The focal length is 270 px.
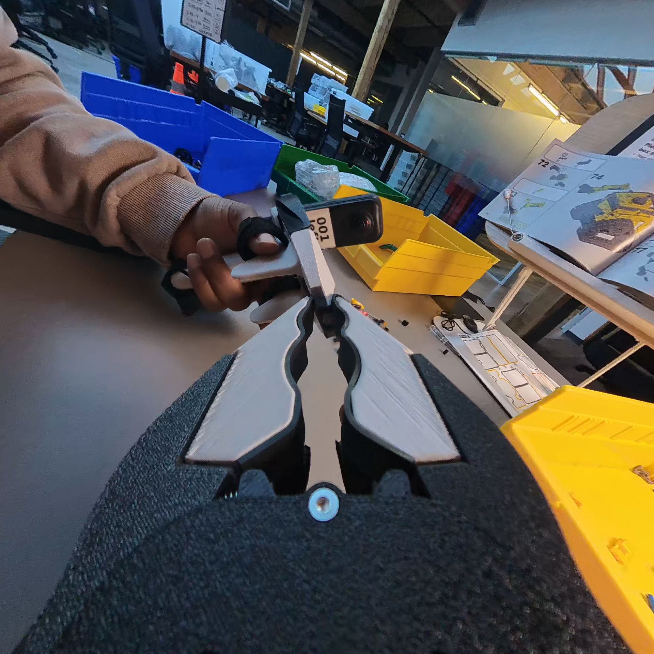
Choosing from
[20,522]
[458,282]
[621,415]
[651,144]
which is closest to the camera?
[20,522]

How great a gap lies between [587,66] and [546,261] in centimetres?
508.6

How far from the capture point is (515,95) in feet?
12.964

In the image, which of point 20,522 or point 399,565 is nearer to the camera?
point 399,565

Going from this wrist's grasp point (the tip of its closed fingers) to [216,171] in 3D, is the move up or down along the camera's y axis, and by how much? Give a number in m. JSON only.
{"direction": "up", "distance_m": 0.240}

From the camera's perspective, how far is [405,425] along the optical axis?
7.1 centimetres

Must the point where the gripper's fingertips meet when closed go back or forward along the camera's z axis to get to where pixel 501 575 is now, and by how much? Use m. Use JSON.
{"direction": "back", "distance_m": 0.110}

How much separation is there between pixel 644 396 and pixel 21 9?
5.945m

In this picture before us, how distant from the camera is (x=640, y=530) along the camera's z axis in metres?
0.271

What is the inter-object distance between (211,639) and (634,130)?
561 mm

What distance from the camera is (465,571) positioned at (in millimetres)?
44

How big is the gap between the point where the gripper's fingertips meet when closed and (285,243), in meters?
0.067

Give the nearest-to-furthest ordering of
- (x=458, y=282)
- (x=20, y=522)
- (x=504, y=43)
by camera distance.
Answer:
(x=20, y=522) → (x=458, y=282) → (x=504, y=43)

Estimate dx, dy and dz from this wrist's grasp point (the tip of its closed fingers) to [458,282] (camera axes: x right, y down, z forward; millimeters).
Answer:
(265, -74, 399)

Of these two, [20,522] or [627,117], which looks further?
[627,117]

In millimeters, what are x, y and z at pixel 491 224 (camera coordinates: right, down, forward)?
(244, -152, 408)

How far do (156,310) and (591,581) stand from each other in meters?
0.381

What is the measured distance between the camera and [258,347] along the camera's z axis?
3.87 inches

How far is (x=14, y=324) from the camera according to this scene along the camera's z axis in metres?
0.196

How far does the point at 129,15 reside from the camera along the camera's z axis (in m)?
2.648

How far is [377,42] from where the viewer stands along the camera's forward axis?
431.1 cm

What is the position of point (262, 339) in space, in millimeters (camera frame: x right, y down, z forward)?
(-24, 5, 103)

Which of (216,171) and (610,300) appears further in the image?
(216,171)

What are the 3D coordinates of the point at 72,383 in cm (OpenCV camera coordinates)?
(-16.9, 3.7, 18.2)

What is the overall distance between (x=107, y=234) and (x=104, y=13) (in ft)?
23.224

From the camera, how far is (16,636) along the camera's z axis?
10.7 centimetres

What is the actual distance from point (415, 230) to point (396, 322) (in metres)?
0.365
